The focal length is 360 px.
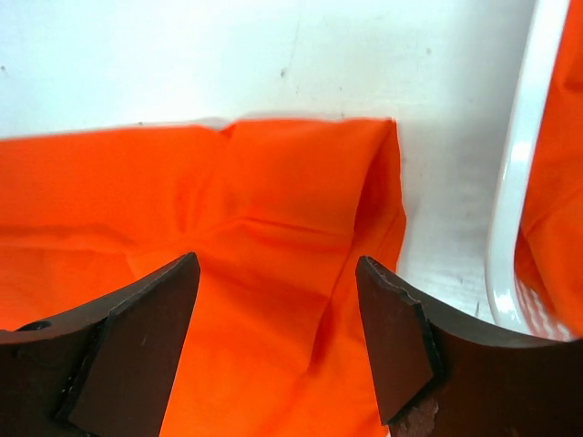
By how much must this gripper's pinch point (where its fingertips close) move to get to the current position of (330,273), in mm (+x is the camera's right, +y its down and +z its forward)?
(33, 18, 99)

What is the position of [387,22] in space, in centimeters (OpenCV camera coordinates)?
(5.8, -12.3, 21.5)

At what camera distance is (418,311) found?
9.0 cm

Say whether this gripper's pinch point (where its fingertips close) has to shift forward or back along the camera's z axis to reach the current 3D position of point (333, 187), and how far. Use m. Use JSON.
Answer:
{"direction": "forward", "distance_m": 0.081}

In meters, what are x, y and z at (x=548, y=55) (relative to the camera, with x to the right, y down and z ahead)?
(0.091, -0.060, 0.125)

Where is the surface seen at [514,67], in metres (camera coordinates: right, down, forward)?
(0.125, -0.088, 0.199)

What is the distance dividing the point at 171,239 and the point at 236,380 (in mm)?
127

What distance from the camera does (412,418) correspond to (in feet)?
0.283

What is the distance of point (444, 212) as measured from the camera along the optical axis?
0.224m

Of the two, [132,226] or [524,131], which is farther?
[132,226]

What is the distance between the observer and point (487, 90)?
205 mm

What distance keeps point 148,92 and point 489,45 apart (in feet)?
0.770

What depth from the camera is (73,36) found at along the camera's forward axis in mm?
286

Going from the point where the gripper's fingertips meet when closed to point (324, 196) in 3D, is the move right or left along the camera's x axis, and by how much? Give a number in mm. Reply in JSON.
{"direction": "right", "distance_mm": 28}

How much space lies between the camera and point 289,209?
9.68 inches

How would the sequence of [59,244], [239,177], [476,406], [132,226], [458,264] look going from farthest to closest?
1. [59,244]
2. [132,226]
3. [239,177]
4. [458,264]
5. [476,406]

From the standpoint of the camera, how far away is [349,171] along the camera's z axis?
223mm

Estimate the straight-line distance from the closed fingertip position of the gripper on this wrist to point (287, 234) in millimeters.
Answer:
102

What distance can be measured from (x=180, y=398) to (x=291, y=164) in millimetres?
232

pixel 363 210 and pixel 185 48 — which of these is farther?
pixel 185 48

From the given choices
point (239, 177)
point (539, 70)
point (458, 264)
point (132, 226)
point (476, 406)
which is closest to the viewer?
point (476, 406)

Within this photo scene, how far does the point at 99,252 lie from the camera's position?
0.314 m

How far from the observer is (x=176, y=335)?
0.124 m

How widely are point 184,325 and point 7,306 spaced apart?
34.9 cm

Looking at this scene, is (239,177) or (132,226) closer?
(239,177)

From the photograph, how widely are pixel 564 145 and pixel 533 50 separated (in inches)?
1.63

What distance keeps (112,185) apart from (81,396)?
25.8 cm
